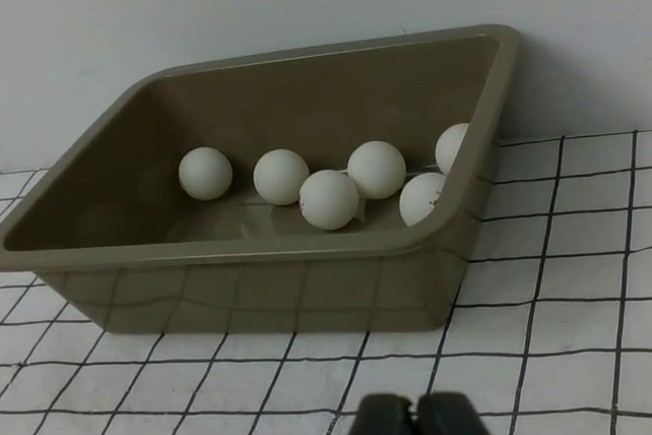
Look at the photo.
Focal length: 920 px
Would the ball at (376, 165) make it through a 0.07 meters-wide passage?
Yes.
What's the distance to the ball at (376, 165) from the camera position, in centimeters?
61.0
